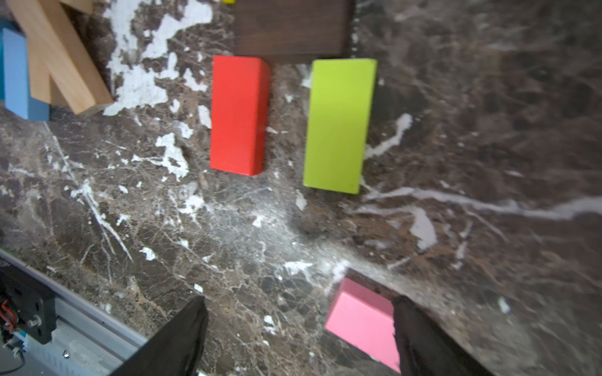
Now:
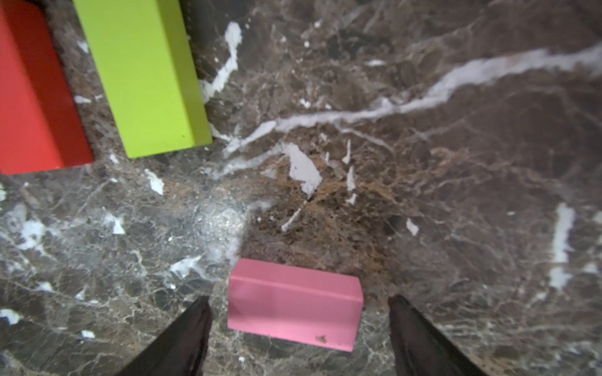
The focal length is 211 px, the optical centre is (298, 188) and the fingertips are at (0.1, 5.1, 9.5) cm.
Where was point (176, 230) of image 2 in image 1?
[301, 238]
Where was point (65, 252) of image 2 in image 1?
[210, 224]
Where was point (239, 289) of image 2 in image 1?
[343, 302]
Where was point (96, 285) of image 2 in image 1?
[221, 256]
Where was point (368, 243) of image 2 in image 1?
[458, 304]
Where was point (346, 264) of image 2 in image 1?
[432, 314]
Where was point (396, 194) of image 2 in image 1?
[498, 274]
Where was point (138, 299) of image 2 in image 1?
[249, 277]
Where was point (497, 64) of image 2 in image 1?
out of view
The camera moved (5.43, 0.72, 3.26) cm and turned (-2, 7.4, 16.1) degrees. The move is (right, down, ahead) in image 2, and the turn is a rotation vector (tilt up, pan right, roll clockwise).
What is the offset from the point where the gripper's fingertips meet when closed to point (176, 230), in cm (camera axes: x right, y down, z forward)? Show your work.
Same point in image 1: (301, 238)
Lens distortion: small
With the camera's turn undone = (301, 238) rotated by (2, -7.4, -16.1) degrees = (287, 231)
Parallax in x = 287 − 176 = 111 px
Pixels from centre = 287 − 298 = -11 px
Depth = (focal length × move right − pixels from centre × move ahead) ÷ parallax = (211 × 5.43 − (-11) × 3.26) ÷ 111 = (1145.73 − (-35.86)) ÷ 111 = 1181.59 ÷ 111 = 10.6 cm
Right of the camera = (x − centre x) × depth ÷ focal length = (176 − 298) × 10.6 ÷ 211 = -6.1 cm
Down from the camera = (y − centre y) × depth ÷ focal length = (230 − 188) × 10.6 ÷ 211 = 2.1 cm
Offset = (right, down, depth) − fingertips = (-6.1, 2.1, 10.6) − (0.1, 5.1, 9.5) = (-6.2, -3.0, 1.1) cm
Between the fingers? no
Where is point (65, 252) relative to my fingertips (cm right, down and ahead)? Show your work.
Same point in image 1: (210, 224)
Lens distortion: small
With the camera's turn undone = (210, 224) rotated by (2, -7.4, -16.1) degrees = (191, 247)
Parallax in x = 191 − 65 = 126 px
Pixels from centre = 191 − 298 = -107 px
Depth = (focal length × move right − pixels from centre × move ahead) ÷ parallax = (211 × 5.43 − (-107) × 3.26) ÷ 126 = (1145.73 − (-348.82)) ÷ 126 = 1494.55 ÷ 126 = 11.9 cm
Right of the camera ≈ -13.2 cm
Down from the camera ≈ 3.3 cm
Offset = (right, down, depth) − fingertips = (-13.2, 3.3, 11.9) − (0.1, 5.1, 9.5) = (-13.3, -1.8, 2.4) cm
Between the fingers? no
